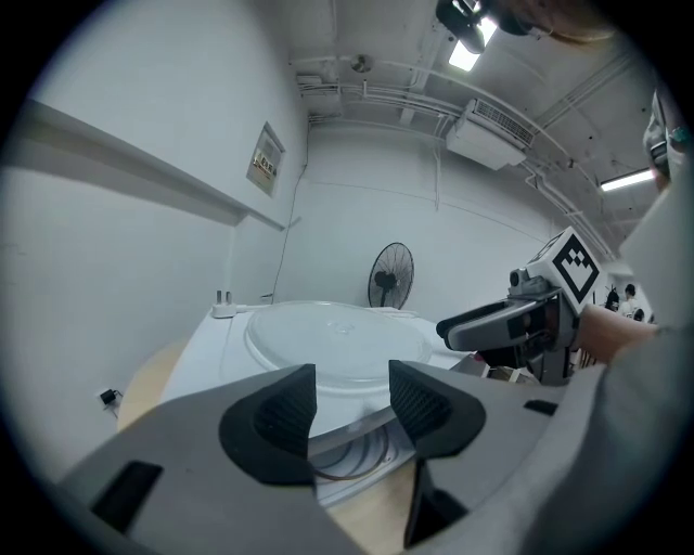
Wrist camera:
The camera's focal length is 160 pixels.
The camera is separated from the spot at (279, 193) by 1.49 m.
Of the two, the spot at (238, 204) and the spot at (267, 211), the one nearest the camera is the spot at (238, 204).
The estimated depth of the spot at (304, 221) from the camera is 1.84 m.
